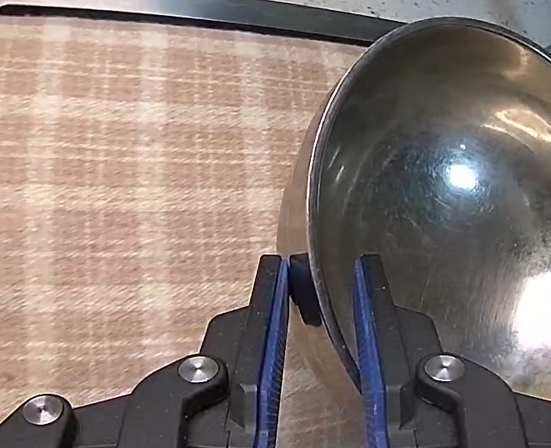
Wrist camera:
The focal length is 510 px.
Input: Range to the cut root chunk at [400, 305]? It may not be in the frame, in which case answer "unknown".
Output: unknown
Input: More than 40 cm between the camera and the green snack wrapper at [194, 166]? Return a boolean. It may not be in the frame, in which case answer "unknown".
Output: unknown
